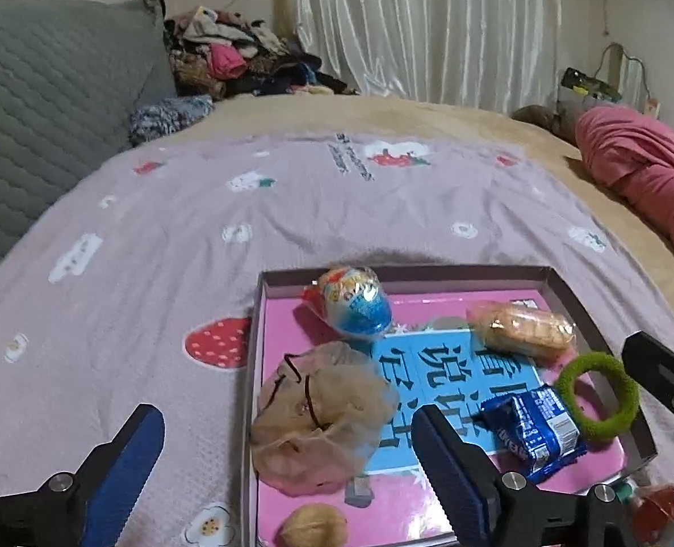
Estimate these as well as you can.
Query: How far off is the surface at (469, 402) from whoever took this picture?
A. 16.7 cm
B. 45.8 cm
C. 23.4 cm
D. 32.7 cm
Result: C
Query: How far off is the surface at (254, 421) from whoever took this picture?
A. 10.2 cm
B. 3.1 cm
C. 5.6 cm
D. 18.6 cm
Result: D
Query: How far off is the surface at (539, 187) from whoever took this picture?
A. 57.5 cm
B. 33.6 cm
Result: A
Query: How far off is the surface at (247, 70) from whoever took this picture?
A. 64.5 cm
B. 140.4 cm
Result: B
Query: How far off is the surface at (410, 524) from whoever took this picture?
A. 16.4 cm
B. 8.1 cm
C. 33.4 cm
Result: A
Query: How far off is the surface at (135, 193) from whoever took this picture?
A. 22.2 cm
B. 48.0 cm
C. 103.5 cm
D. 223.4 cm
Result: B
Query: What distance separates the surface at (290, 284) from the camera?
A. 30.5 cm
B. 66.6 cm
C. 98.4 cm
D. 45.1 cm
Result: A
